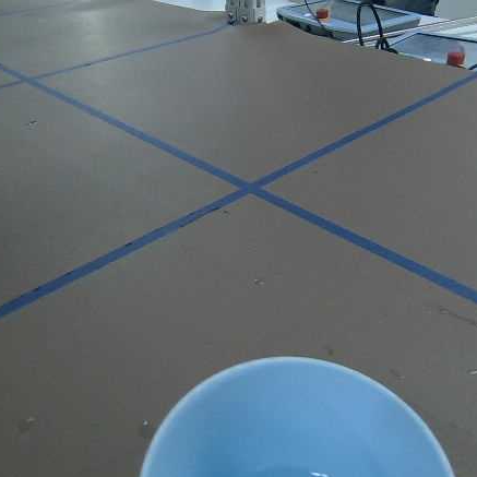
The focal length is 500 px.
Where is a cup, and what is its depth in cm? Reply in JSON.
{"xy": [283, 439], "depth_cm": 16.4}
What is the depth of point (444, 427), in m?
0.23
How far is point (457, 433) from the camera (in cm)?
22.5
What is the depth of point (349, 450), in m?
0.15
